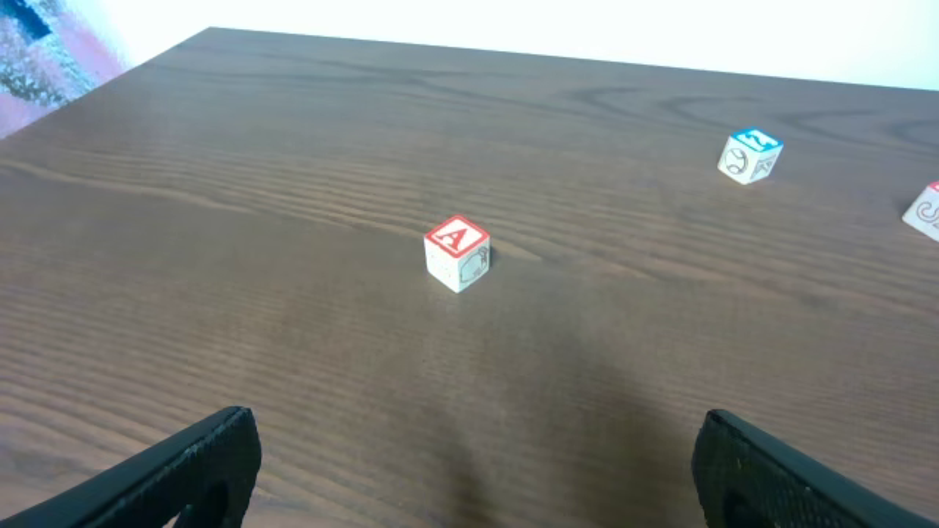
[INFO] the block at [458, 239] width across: 0.040 meters
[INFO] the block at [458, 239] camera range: 0.289 meters
